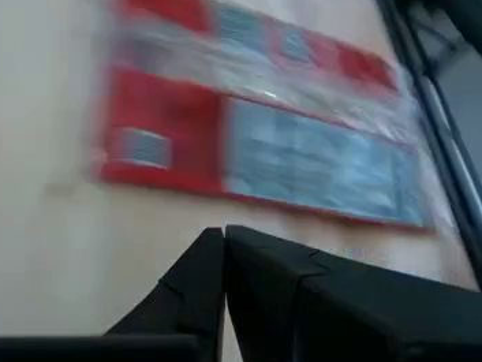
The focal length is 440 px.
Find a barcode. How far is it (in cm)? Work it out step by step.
Pixel: (145, 145)
Edge pixels: (121, 144), (169, 151)
Span in the image = sqrt((169 - 121)**2 + (151 - 144)**2) = 49 px
Physical span ~ 1.9 cm
Distance = focal length * physical span / span in the image = 440 * 1.9 / 49 = 17.1 cm
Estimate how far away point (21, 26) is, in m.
0.176
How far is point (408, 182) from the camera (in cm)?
22.9
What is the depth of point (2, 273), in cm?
12.9
